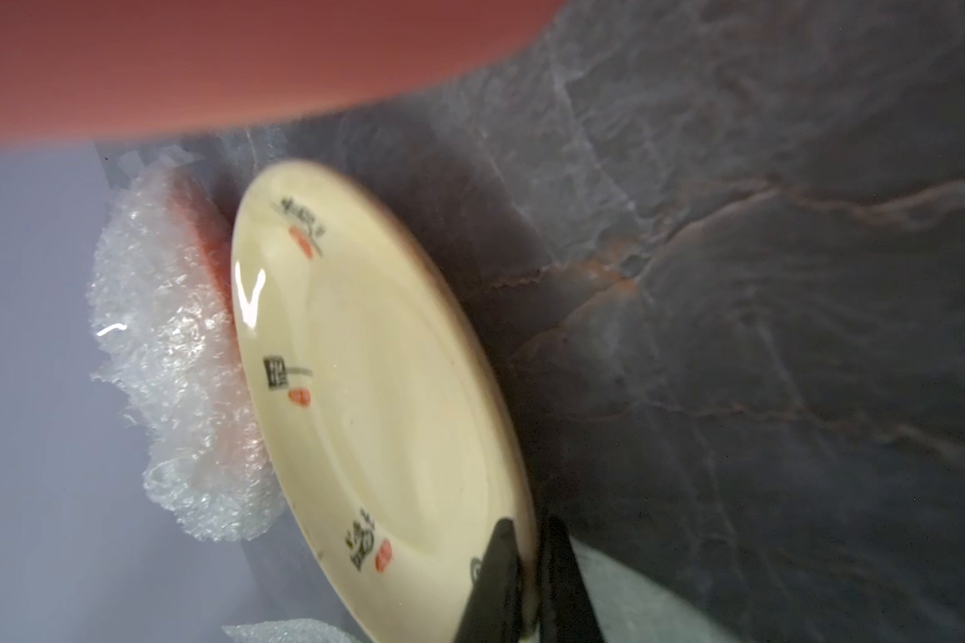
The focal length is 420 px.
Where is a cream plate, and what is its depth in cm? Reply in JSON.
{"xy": [385, 423], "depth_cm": 13.9}
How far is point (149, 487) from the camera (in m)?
0.193
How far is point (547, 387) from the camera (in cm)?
9.4
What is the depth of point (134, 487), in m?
0.505
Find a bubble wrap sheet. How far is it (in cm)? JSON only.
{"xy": [160, 265], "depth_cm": 17.2}
